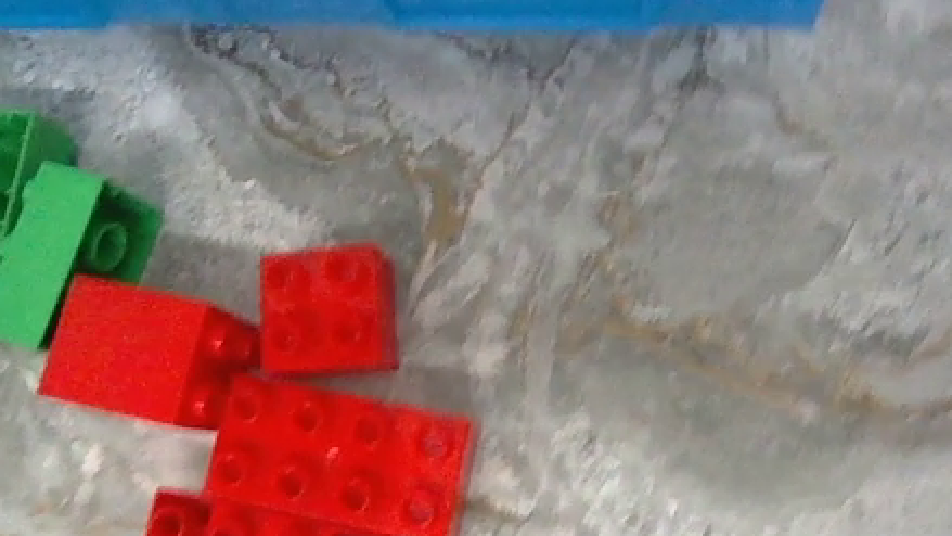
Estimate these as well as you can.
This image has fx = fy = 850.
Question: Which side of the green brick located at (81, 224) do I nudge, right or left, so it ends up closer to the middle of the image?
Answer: left

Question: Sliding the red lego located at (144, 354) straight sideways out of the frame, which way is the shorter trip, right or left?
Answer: left

